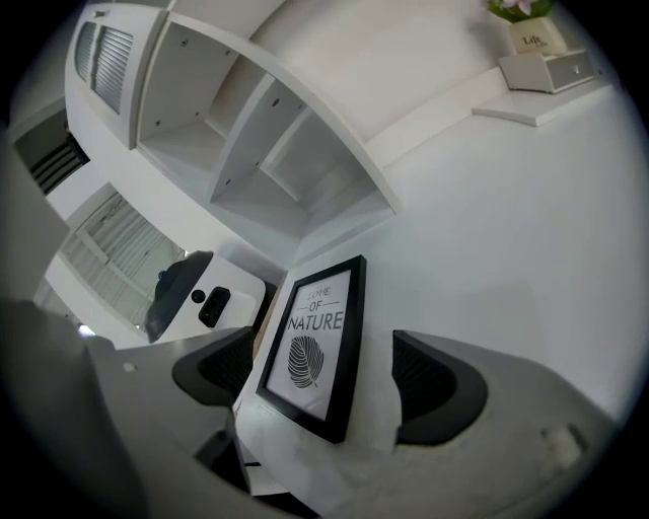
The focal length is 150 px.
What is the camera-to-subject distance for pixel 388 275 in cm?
17.1

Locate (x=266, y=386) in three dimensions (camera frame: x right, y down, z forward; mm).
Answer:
(-78, 184, 170)

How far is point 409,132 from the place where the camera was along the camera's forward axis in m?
0.28

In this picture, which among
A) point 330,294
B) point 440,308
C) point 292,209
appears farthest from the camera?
point 292,209

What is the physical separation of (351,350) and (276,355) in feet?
0.44

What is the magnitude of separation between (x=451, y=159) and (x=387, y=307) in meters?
0.27

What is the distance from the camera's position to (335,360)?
0.453ft

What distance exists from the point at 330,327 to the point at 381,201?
0.21 meters

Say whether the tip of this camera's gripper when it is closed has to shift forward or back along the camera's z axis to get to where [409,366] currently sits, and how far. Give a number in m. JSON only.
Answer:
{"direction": "back", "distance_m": 0.048}

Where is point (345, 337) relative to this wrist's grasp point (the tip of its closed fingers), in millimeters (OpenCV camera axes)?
(31, 31, 41)

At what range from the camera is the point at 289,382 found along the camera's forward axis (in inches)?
6.12

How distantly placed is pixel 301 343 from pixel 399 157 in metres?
0.45

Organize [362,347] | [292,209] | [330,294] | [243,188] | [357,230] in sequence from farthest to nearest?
[292,209] > [243,188] > [357,230] > [330,294] > [362,347]

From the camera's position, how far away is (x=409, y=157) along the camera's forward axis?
0.951 ft

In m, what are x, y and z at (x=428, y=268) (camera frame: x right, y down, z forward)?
(0.109, 0.012, 0.138)

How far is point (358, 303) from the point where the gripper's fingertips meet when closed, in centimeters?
7.5

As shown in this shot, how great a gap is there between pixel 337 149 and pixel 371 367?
462mm

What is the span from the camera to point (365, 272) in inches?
7.78

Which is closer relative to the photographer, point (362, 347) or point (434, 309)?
point (434, 309)

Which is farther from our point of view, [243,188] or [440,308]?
[243,188]

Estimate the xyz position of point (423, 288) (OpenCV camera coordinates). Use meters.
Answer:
(0.098, 0.031, 0.131)

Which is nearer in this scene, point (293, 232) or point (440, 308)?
point (440, 308)

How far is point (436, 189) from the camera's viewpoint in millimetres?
185

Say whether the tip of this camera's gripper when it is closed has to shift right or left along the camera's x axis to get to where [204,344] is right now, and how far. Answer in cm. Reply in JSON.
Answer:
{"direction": "left", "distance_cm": 4.2}

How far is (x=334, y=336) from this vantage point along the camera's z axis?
159 millimetres

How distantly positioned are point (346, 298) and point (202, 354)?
159 millimetres

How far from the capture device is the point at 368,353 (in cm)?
13.2
